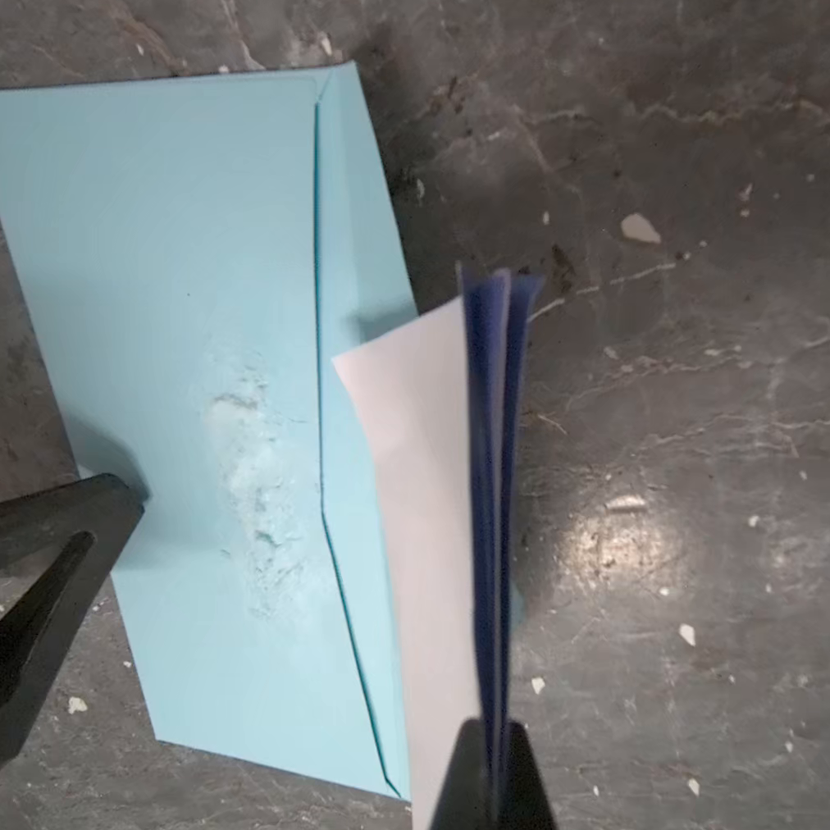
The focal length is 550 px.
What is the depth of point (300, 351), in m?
0.153
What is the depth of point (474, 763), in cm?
7.9
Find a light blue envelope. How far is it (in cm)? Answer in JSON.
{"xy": [195, 210], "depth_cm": 14.5}
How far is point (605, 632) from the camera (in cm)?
16.5
